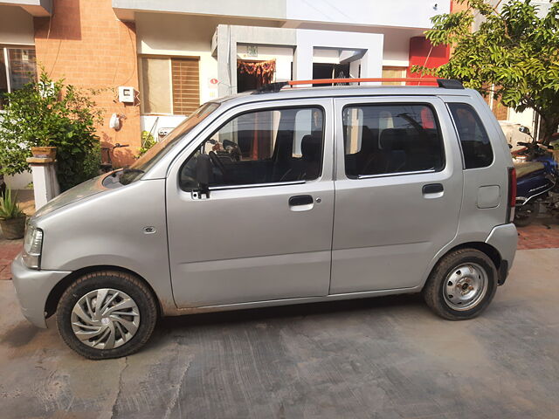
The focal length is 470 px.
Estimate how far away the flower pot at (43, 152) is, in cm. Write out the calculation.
Edge pixels: (31, 151), (55, 153)
True size ≈ 37.8 cm
Size in pixels = √((55 − 31)² + (153 − 151)²) = 24 px
Depth = focal length × true size ÷ size in pixels = 470 × 37.8 ÷ 24 = 740.2 cm
